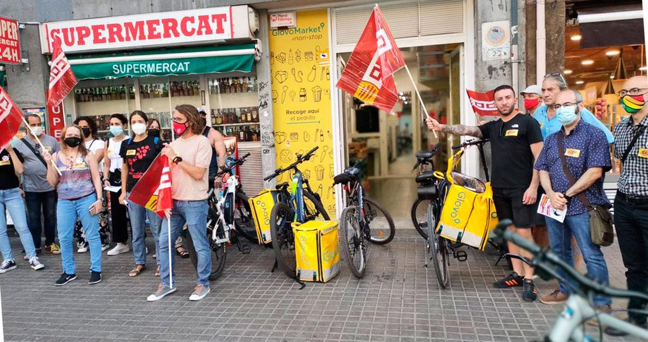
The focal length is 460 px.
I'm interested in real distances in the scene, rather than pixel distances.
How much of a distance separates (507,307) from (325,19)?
5.43m

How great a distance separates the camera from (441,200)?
16.7 ft

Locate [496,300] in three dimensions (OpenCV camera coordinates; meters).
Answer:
(1.68, 1.27, 4.45)

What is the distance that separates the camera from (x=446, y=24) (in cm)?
734

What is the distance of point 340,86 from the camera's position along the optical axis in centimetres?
520

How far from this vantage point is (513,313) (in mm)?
4156

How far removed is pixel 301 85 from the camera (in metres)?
7.87

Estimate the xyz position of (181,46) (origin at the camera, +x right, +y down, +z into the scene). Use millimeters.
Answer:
(-2464, -2156, 7883)

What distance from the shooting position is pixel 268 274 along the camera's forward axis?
5547 mm

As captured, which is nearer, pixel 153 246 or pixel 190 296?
pixel 190 296

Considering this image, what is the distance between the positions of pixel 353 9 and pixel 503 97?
12.8 feet

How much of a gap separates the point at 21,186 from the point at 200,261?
416 cm

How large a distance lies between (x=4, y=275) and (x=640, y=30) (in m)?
9.32

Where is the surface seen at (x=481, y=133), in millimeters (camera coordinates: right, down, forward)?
(1735, -412, 5020)

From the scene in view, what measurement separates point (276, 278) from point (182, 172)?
168cm

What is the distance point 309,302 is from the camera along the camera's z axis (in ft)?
15.1

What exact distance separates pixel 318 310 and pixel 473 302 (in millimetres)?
1502

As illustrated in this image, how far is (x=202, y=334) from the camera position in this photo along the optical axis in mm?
3988

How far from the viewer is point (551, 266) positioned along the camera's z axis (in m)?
1.69

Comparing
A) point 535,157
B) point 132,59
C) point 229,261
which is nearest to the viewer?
point 535,157

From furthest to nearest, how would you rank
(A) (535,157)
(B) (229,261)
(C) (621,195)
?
(B) (229,261) > (A) (535,157) > (C) (621,195)

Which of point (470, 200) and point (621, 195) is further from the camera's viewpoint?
point (470, 200)
